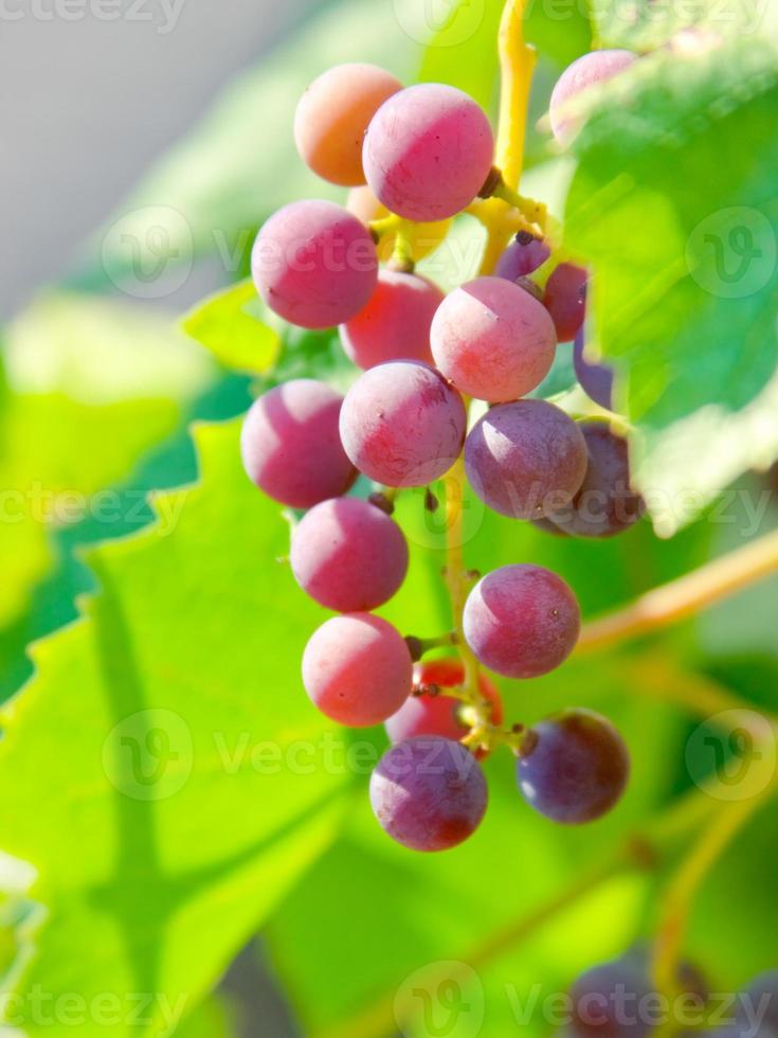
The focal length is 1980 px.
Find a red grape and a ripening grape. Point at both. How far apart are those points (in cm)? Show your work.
Red grape: pixel (314, 264), depth ≈ 23.6 cm
Ripening grape: pixel (428, 151), depth ≈ 22.4 cm
Difference in the image plane ≈ 1.7 cm
Depth difference = 23.6 − 22.4 = 1.2 cm
Straight-line distance = √(difference in the image plane² + depth difference²) = √(1.7² + 1.2²) = 2.1 cm
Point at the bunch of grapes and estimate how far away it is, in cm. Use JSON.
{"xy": [427, 440], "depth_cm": 22.6}
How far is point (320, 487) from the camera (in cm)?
25.1
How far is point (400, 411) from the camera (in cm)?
22.4
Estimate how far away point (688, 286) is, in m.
0.21
